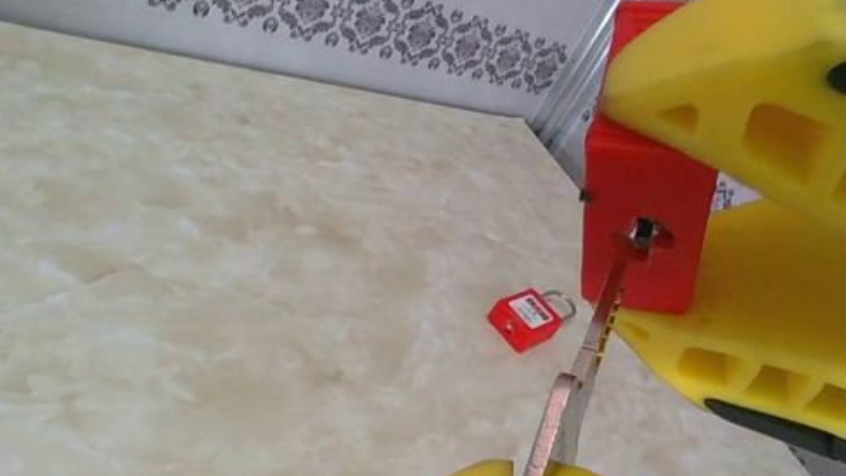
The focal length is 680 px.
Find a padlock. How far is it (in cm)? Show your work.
Pixel: (526, 319)
Endpoints: (515, 294), (553, 335)
Span in the image = sqrt((553 - 515)**2 + (335 - 294)**2) = 56 px
Physical span ~ 4.2 cm
Distance from the camera = focal length * physical span / span in the image = 680 * 4.2 / 56 = 51.0 cm
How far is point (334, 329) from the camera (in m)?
0.430
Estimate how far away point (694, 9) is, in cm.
10.2
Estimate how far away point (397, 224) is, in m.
0.547
